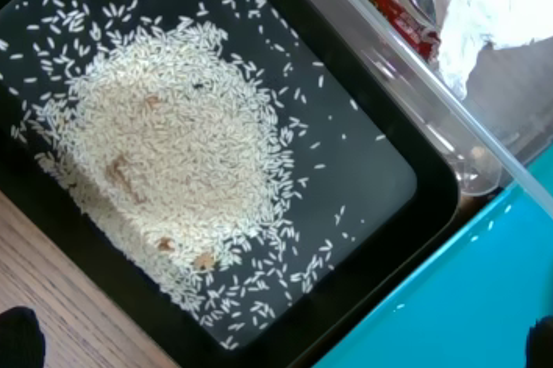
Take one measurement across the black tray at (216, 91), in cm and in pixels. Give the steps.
Actual span ~ 19.9 cm
Edges: (53, 238), (310, 8)
Span in pixels = sqrt((310 - 53)**2 + (238 - 8)**2) = 345 px
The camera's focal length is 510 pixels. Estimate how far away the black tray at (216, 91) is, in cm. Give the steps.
Distance from the camera = focal length * actual span / span in pixels = 510 * 19.9 / 345 = 29.4 cm
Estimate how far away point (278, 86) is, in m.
0.307
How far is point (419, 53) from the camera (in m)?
0.277
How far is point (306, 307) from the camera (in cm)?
32.0
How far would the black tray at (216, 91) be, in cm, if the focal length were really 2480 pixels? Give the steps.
Distance from the camera = focal length * actual span / span in pixels = 2480 * 19.9 / 345 = 143.0 cm
